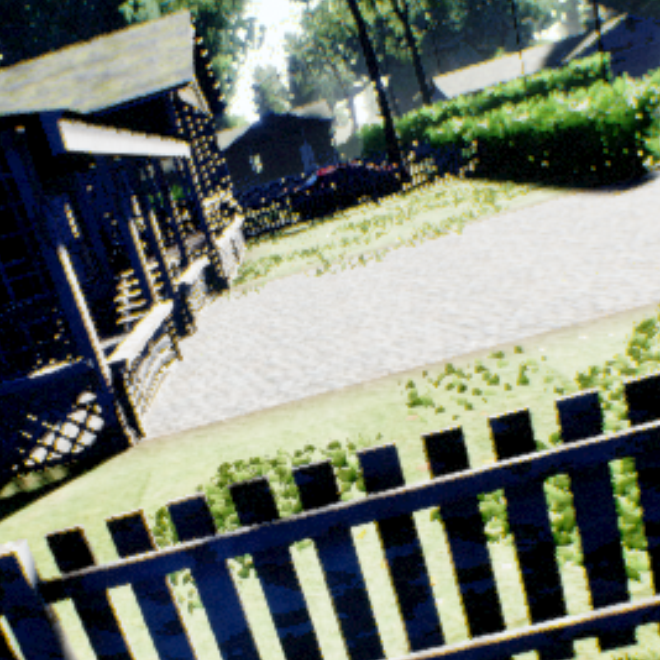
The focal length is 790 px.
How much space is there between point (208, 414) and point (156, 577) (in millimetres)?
6019

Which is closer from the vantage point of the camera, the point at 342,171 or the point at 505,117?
the point at 505,117

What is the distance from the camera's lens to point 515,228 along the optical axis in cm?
1630

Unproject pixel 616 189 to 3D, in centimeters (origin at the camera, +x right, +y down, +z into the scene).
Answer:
(595, -280, 1766)

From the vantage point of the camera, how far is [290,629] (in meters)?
3.38

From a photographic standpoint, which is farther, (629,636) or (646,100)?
(646,100)

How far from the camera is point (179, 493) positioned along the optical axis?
22.8ft

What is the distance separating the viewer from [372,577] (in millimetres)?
4728

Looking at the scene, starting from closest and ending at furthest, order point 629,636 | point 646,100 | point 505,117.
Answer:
1. point 629,636
2. point 646,100
3. point 505,117

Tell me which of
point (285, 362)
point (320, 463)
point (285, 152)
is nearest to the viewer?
point (320, 463)

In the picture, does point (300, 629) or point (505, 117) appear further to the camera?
point (505, 117)

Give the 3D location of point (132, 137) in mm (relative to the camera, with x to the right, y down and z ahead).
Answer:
(-2760, -2574, 11222)

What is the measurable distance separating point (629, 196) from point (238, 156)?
6645 centimetres

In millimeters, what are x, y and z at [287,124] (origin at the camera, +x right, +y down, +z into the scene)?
(-4073, -17852, 74430)

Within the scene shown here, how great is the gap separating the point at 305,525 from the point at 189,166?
1563 cm

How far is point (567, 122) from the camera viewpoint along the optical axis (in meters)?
21.4

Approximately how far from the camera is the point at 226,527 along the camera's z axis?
19.4 ft

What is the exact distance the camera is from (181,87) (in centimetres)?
1715

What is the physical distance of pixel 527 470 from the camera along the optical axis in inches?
128

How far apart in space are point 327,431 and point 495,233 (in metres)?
9.83

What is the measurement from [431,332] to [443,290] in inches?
94.7

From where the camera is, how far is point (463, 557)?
3354 mm

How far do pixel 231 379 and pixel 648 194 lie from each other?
9571mm
